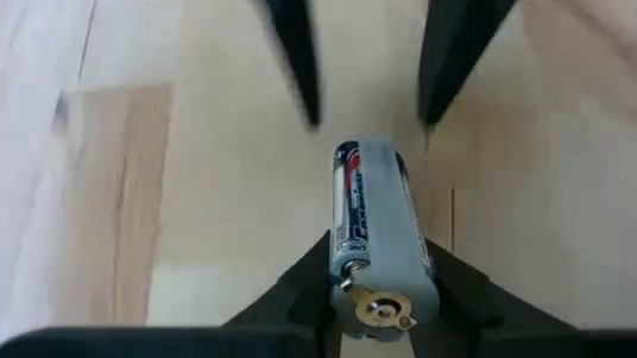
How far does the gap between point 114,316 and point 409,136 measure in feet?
0.36

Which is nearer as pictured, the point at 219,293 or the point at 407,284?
the point at 407,284

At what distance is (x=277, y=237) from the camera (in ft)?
0.41

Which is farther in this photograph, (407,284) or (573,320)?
(573,320)

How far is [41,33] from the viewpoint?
0.557 feet

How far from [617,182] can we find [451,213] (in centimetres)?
5.5

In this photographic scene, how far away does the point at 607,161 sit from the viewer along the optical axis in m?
0.12

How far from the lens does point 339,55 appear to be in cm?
14.9

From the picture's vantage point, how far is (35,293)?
127mm

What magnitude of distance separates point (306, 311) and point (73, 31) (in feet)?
0.56

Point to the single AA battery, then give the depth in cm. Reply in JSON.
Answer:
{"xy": [371, 228], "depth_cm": 7.4}

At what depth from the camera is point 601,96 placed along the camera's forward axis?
0.428 feet

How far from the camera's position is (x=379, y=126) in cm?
13.5

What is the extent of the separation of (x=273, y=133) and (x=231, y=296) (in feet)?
0.19

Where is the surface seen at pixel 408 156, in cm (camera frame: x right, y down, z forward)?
(3.1, -0.8, 13.0)

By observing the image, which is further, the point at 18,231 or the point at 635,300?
the point at 18,231

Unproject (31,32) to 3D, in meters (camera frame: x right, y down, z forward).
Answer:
(-0.124, -0.063, 0.171)

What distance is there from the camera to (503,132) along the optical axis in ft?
0.42
